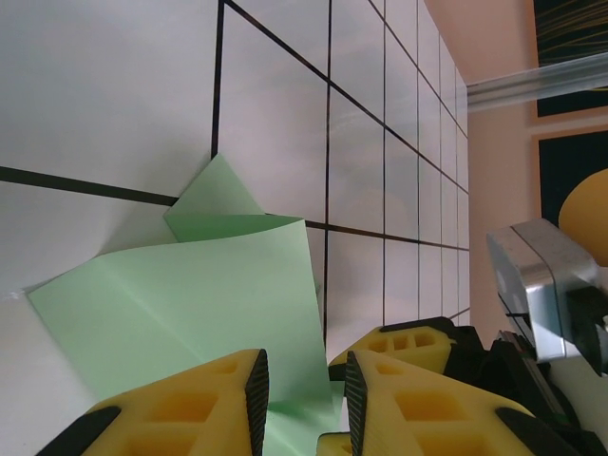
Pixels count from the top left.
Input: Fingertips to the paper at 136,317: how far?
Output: around 0.074m
